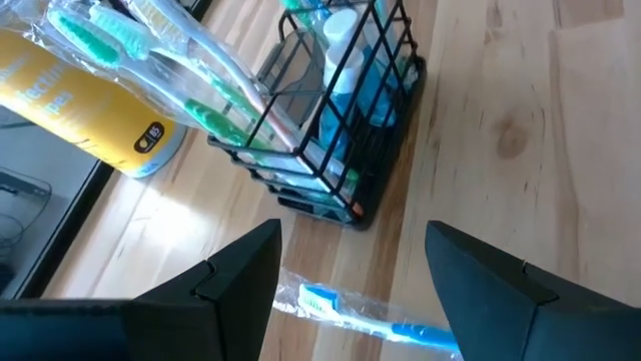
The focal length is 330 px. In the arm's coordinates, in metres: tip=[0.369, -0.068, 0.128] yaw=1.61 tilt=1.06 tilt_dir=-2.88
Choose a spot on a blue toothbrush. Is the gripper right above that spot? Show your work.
Blue toothbrush: at (369, 323)
Spot straight below the gripper: (406, 323)
Error right in the picture ≈ -0.022 m
Error up in the picture ≈ 0.003 m
Picture right, in the arm's axes = (cos(yaw), sin(yaw)) = (cos(1.61), sin(1.61)) = (-0.039, 0.999)
Picture up, in the arm's axes = (-sin(yaw), cos(yaw)) = (-0.999, -0.039)
Move = error right × picture right + error up × picture up = -0.022 × (-0.039, 0.999) + 0.003 × (-0.999, -0.039) = (-0.002, -0.022) m
Goal = tip + move = (0.369, -0.068) + (-0.002, -0.022) = (0.367, -0.090) m
Distance to move = √((-0.002)² + (-0.022)²) = 0.022 m
Lined up (within 0.02 m)? 0.022 ≥ 0.02, so no
